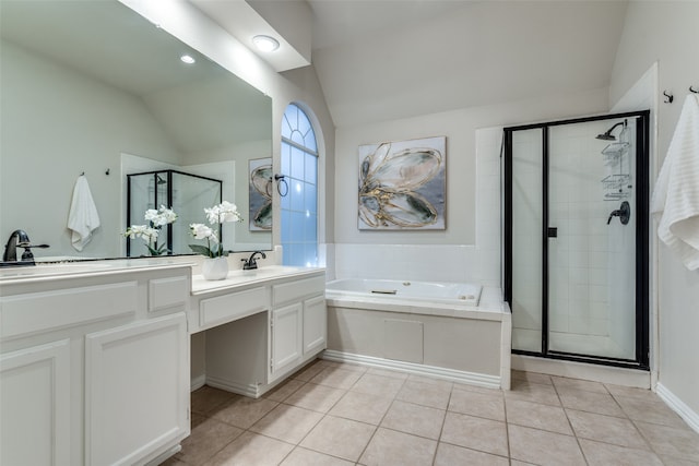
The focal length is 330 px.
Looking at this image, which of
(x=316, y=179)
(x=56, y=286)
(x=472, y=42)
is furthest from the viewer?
(x=316, y=179)

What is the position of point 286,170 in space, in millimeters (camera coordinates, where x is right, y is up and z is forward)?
(-615, 610, 3186)

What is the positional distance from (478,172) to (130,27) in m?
3.04

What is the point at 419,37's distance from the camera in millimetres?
3047

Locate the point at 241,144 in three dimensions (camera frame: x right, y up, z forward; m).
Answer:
(-0.81, 0.67, 2.46)

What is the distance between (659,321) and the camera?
7.07 feet

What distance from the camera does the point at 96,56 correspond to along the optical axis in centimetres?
160

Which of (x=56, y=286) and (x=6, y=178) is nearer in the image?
(x=56, y=286)

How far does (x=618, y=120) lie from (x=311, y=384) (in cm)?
300

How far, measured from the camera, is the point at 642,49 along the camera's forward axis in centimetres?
234

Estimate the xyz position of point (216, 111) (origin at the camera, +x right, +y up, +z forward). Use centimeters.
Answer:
(-94, 86, 230)

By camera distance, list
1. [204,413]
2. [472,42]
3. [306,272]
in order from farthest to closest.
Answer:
[472,42], [306,272], [204,413]

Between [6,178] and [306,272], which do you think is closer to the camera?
[6,178]

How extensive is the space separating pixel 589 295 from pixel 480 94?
2127 mm

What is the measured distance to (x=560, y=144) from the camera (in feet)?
8.93

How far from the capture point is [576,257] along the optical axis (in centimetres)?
278

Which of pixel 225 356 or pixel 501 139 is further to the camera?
pixel 501 139

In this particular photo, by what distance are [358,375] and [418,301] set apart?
2.37 ft

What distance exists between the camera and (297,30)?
254 centimetres

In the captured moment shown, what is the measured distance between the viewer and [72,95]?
1.49 metres

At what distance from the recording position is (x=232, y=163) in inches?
93.0

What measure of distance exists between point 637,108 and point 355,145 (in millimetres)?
2570

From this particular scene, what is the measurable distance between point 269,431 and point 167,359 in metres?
0.70
